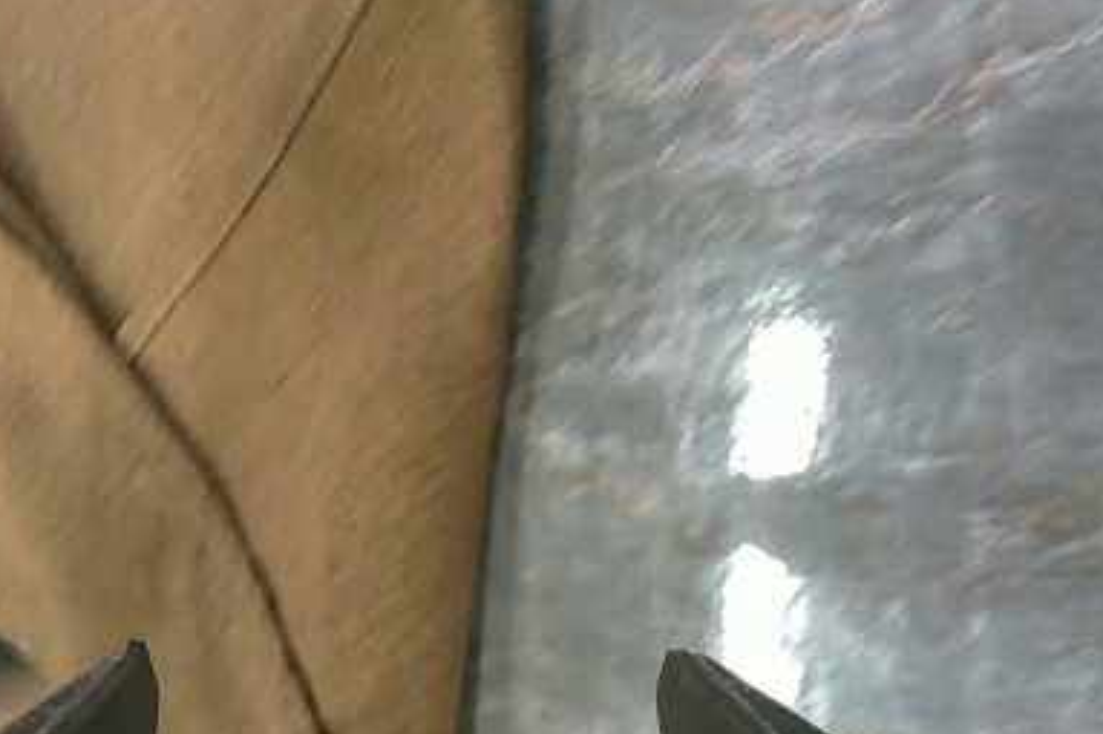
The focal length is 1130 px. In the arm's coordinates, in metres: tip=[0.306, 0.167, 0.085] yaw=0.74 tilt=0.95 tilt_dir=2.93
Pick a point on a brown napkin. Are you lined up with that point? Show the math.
Brown napkin: pixel (185, 84)
Where the gripper would land if lowered vertically: (662, 588)
Offset right in the image ~ -0.122 m
Offset up in the image ~ 0.106 m
Image right, in the arm's axes = (cos(yaw), sin(yaw)) = (cos(0.74), sin(0.74)) = (0.738, 0.674)
Image up, in the arm's axes = (-sin(yaw), cos(yaw)) = (-0.674, 0.738)
Move = offset right * image right + offset up * image up = -0.122 * (0.738, 0.674) + 0.106 * (-0.674, 0.738) = (-0.161, -0.004) m
New position = tip + move = (0.306, 0.167) + (-0.161, -0.004) = (0.145, 0.163) m
Distance to move = sqrt((-0.161)**2 + (-0.004)**2) = 0.161 m
Lined up (within 0.02 m)? 0.161 >= 0.02, so no
